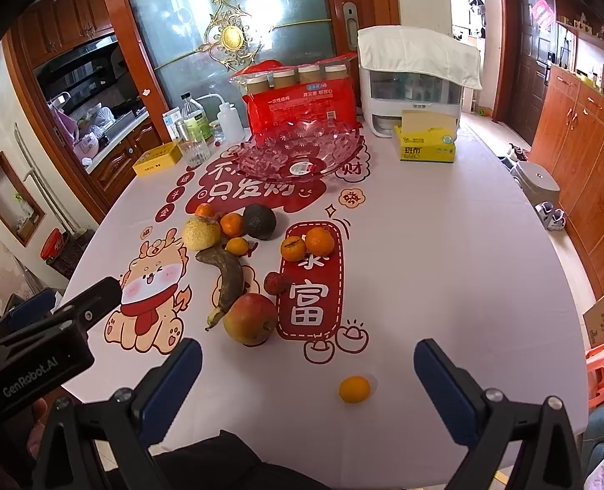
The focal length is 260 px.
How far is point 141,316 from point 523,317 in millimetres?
630

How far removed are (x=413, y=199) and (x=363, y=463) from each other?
1.424 feet

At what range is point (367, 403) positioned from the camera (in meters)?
0.25

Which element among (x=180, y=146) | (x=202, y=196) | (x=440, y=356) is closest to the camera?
(x=440, y=356)

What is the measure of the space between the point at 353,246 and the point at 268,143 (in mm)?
354

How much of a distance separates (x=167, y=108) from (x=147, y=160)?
8.34 inches

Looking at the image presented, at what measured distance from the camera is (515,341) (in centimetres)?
24.3

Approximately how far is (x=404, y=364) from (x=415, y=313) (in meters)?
0.07

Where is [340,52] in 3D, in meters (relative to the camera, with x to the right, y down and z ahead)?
(0.106, -0.568, 0.583)

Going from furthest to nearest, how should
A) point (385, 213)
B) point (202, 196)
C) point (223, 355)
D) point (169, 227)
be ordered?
1. point (202, 196)
2. point (169, 227)
3. point (385, 213)
4. point (223, 355)

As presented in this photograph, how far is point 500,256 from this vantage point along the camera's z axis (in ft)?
1.09

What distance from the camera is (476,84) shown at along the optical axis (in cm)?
40.5

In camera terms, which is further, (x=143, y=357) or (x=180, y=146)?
(x=180, y=146)

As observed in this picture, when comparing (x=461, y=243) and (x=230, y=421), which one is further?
(x=461, y=243)

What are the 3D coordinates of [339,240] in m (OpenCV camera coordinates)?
(0.061, -0.007, 0.408)

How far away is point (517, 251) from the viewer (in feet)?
1.08

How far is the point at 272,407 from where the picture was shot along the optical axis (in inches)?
10.30

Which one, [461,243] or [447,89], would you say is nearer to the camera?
[461,243]

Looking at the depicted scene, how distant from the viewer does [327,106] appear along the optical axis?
0.59 m

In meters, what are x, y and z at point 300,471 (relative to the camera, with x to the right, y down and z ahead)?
(-0.003, 0.256, 0.204)

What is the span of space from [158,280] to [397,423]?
45.1 cm

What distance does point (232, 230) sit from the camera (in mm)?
431

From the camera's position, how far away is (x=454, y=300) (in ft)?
1.01
